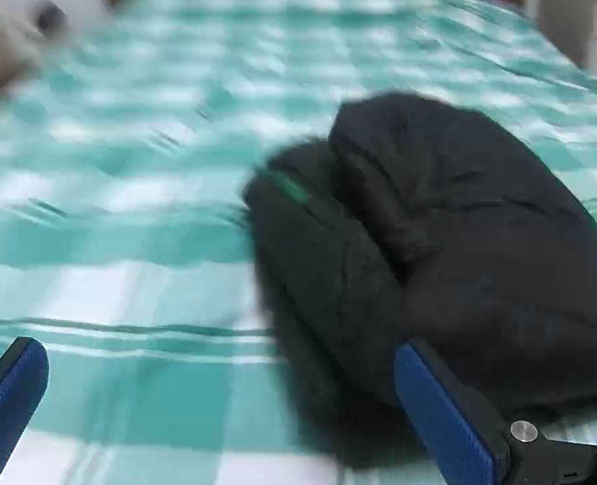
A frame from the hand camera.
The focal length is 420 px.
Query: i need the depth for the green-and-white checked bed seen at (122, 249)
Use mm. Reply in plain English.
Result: It's 381 mm away.
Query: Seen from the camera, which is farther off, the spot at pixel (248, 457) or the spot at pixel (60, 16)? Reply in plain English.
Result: The spot at pixel (60, 16), I'd say.
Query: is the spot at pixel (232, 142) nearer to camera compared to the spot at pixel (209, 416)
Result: no
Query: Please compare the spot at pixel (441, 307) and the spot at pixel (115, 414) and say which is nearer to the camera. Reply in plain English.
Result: I'd say the spot at pixel (441, 307).
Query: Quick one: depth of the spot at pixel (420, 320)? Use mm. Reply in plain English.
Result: Its depth is about 183 mm.
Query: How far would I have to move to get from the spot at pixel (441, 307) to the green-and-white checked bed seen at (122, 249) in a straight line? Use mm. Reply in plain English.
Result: About 310 mm, straight-line.
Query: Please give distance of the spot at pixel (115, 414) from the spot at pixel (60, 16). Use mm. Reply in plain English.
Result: Roughly 1935 mm.
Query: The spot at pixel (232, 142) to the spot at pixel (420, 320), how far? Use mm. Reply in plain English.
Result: Looks like 447 mm.
